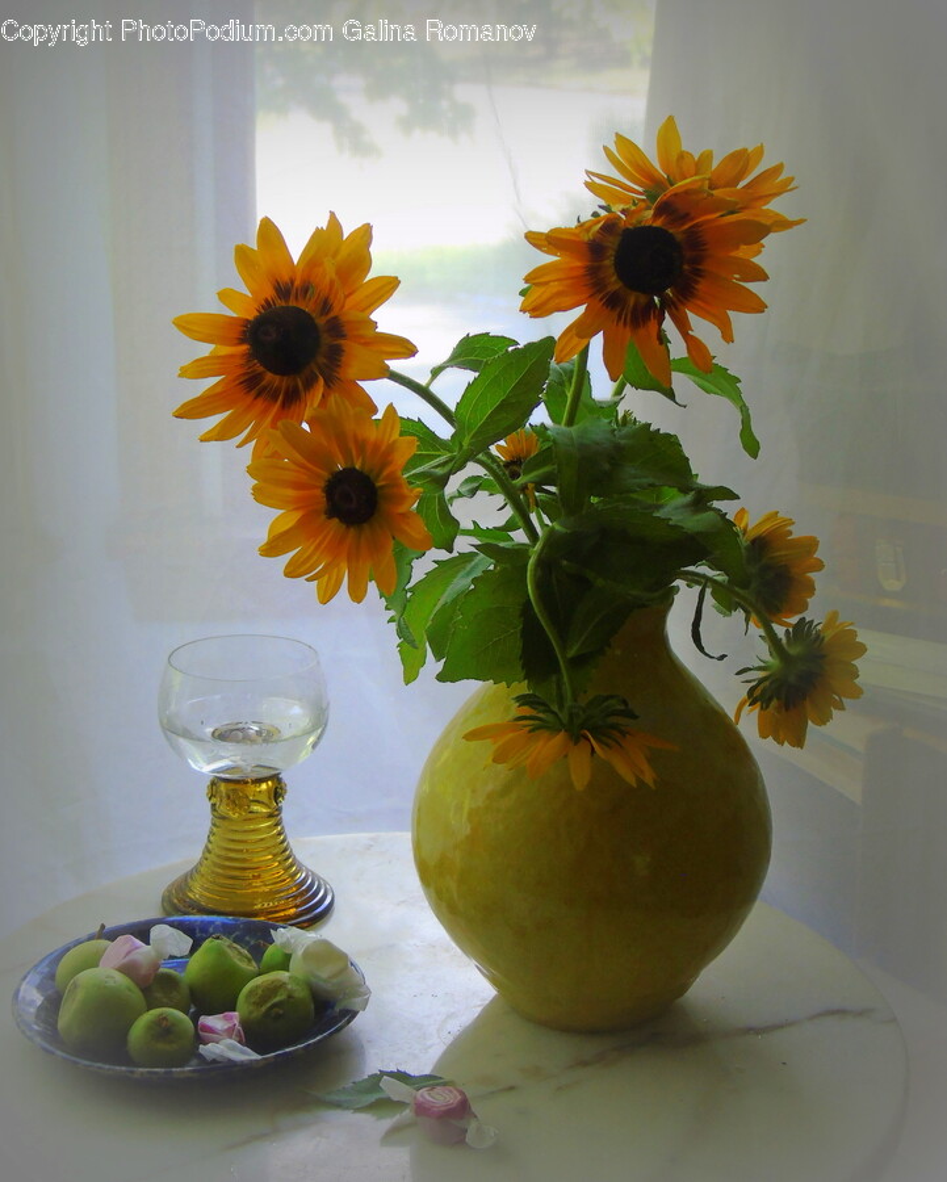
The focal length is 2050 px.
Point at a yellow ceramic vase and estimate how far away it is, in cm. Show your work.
Pixel: (595, 849)
Edge pixels: (481, 971), (725, 715)
Size in pixels = sqrt((725 - 481)^2 + (971 - 715)^2) = 354 px
Actual size: about 15.3 cm
Depth = focal length * actual size / size in pixels = 2050 * 15.3 / 354 = 88.6 cm
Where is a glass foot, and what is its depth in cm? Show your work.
Pixel: (250, 862)
Edge pixels: (210, 780), (279, 922)
Size in pixels = sqrt((279 - 210)^2 + (922 - 780)^2) = 158 px
Actual size: about 8.4 cm
Depth = focal length * actual size / size in pixels = 2050 * 8.4 / 158 = 109.0 cm
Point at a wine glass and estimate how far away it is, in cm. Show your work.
Pixel: (244, 770)
Edge pixels: (239, 636), (252, 917)
Size in pixels = sqrt((252 - 239)^2 + (917 - 636)^2) = 281 px
Actual size: about 15.0 cm
Depth = focal length * actual size / size in pixels = 2050 * 15.0 / 281 = 109.4 cm
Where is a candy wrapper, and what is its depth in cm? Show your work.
Pixel: (440, 1113)
Edge pixels: (380, 1080), (493, 1141)
Size in pixels = sqrt((493 - 380)^2 + (1141 - 1080)^2) = 128 px
Actual size: about 5.5 cm
Depth = focal length * actual size / size in pixels = 2050 * 5.5 / 128 = 88.1 cm
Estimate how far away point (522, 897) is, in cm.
87.8
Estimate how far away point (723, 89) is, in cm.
118.0
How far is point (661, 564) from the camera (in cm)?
82.4
